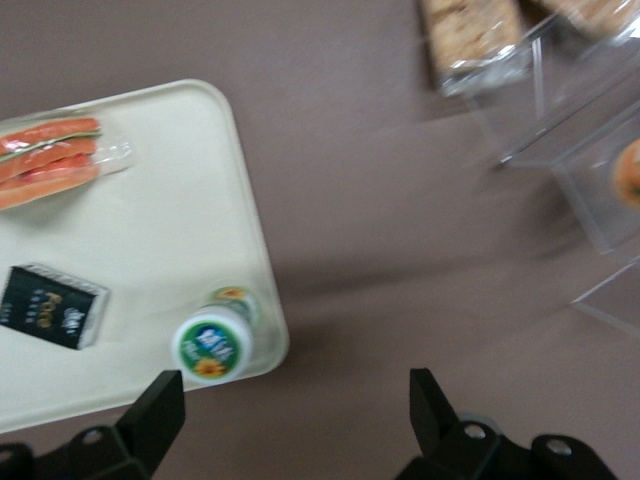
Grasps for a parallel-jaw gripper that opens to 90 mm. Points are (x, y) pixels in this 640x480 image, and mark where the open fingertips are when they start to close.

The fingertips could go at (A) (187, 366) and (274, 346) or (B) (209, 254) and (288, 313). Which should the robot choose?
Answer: A

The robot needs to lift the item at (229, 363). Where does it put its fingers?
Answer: [[177, 308], [263, 355]]

